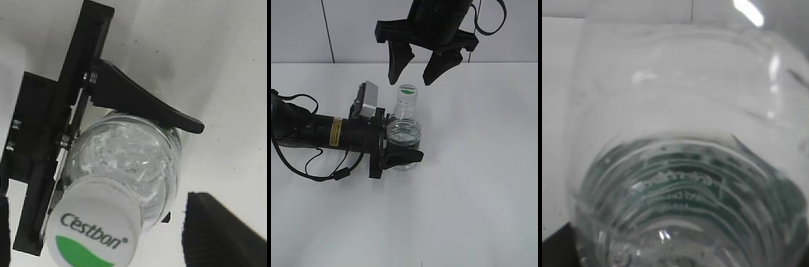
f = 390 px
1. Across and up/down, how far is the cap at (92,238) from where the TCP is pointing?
0.2 centimetres left, then 0.6 centimetres down
